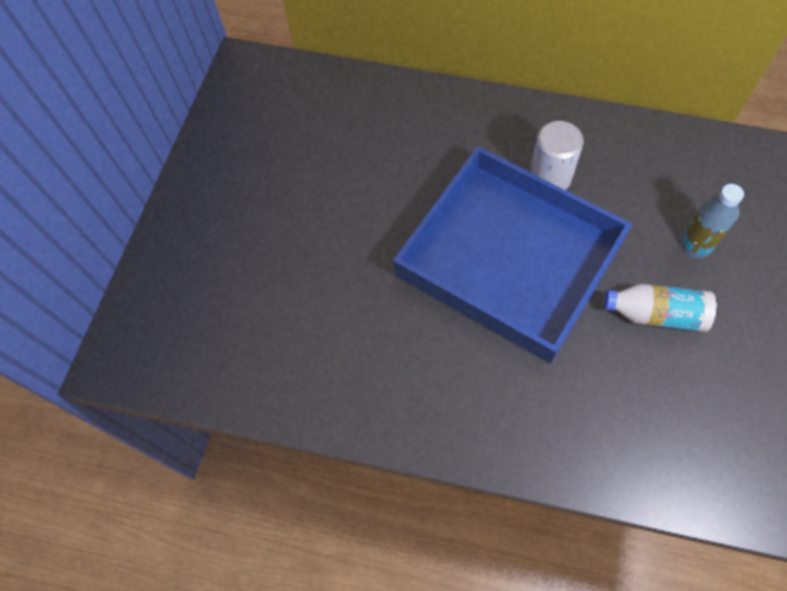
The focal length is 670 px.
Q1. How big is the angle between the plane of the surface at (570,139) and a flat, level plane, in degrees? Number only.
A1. 1

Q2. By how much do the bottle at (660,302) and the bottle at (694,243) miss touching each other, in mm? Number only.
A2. 81

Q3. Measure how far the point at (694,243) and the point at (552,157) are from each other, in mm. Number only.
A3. 268

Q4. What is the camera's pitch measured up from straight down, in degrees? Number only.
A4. 26

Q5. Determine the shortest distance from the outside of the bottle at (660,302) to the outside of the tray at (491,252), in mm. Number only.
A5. 19

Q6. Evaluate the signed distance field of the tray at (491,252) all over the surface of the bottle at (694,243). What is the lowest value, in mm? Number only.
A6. 93

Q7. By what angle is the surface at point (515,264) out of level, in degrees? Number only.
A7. 0

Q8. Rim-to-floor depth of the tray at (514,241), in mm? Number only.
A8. 44

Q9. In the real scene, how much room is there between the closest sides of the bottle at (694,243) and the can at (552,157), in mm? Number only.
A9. 207

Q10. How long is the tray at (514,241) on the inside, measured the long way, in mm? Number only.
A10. 274

